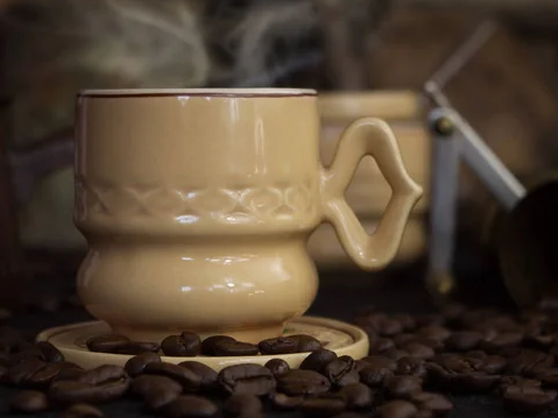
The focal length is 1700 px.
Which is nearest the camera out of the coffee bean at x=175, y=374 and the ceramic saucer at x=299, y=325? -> The coffee bean is closest.
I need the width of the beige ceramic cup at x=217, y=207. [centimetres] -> That'd be about 7.9 cm.
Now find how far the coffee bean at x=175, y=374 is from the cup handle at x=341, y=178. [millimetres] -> 74 mm
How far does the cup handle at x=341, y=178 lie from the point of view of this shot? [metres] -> It's 0.412 m away.
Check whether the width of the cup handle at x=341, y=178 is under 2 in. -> yes
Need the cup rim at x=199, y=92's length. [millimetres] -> Probably 55 mm.
